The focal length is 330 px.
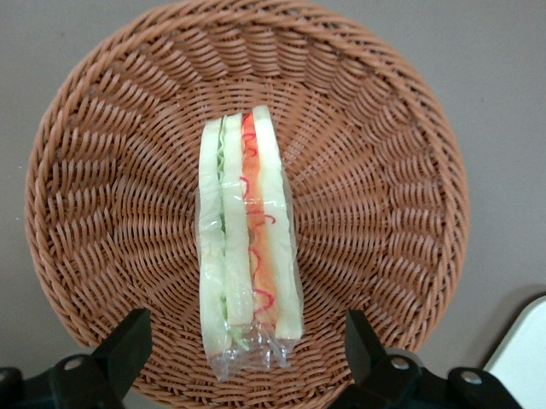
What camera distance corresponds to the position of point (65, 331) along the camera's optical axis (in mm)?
295

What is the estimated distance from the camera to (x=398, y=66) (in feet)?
0.633

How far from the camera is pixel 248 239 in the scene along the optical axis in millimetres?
167

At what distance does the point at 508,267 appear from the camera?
278mm

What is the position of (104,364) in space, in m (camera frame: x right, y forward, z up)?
(-0.058, 0.112, -0.053)

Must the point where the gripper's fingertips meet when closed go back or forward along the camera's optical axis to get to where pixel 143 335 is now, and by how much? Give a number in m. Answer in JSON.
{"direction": "back", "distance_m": 0.022}

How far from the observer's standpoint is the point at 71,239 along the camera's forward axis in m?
0.236

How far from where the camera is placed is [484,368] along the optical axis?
0.974 ft

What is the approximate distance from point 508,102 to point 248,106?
0.199 meters

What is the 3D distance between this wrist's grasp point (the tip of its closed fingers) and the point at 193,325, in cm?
13.7

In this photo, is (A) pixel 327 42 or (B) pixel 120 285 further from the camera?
(B) pixel 120 285

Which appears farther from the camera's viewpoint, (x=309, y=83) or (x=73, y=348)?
(x=73, y=348)

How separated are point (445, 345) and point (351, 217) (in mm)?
152

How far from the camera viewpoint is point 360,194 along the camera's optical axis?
9.90 inches

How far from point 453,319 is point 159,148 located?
11.19 inches

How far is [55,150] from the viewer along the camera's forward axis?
21.1cm

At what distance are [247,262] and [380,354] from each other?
0.074 metres

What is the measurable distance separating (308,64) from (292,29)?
28 mm

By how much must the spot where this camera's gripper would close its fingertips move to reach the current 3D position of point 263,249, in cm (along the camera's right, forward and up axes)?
(0.6, 0.1, 3.2)

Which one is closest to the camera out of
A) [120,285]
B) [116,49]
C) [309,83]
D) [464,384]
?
[464,384]

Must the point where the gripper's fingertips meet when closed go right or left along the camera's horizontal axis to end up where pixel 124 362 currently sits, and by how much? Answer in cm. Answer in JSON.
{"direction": "left", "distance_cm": 4.4}

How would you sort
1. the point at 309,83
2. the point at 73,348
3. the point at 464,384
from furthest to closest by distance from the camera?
the point at 73,348 → the point at 309,83 → the point at 464,384

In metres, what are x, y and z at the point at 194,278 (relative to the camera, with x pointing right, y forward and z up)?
(-0.066, 0.270, -0.057)

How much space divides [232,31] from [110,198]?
0.509 feet

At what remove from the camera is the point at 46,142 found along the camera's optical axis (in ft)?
0.691

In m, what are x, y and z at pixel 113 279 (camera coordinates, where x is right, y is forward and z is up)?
(-0.128, 0.262, -0.056)

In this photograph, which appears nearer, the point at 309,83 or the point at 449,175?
the point at 449,175
